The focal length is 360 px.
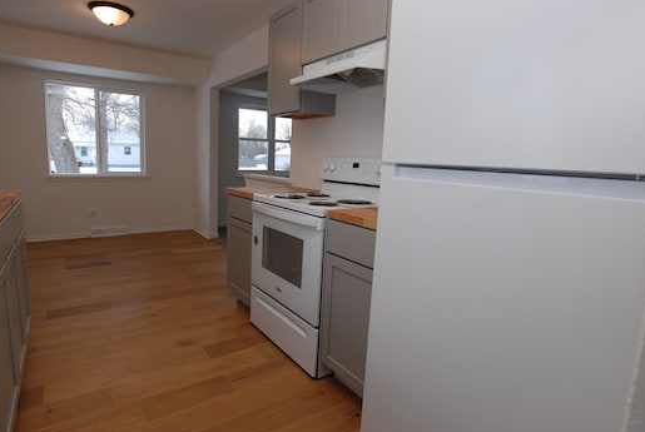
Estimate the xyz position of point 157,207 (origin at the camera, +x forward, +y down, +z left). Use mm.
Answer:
(5142, -130, 2457)

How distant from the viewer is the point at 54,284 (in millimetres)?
2977

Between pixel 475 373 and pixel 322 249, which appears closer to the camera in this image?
pixel 475 373

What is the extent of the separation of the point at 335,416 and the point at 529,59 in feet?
5.28

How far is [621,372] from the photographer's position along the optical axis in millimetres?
785

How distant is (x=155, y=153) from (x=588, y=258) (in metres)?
5.23

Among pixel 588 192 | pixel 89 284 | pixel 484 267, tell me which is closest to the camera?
pixel 588 192

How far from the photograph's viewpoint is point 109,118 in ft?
15.3

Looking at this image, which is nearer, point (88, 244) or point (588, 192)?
point (588, 192)

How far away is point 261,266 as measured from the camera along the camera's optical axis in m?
2.38

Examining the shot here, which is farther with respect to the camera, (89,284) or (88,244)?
(88,244)

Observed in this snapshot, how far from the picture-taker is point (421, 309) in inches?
46.0

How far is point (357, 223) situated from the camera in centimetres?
163

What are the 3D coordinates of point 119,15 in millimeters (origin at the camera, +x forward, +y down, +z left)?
(2959, -1751, 1775)

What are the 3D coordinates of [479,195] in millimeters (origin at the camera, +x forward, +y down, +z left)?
(995, -54, -410)

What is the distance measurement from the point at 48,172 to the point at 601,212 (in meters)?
5.40

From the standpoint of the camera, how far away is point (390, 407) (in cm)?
130

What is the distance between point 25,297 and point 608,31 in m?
2.75

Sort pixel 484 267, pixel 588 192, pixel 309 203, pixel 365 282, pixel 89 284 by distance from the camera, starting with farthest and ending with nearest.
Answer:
pixel 89 284
pixel 309 203
pixel 365 282
pixel 484 267
pixel 588 192

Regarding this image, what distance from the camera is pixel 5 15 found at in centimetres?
316

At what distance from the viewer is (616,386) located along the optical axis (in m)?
0.79

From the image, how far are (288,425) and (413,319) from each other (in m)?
0.87

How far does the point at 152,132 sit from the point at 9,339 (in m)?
4.12
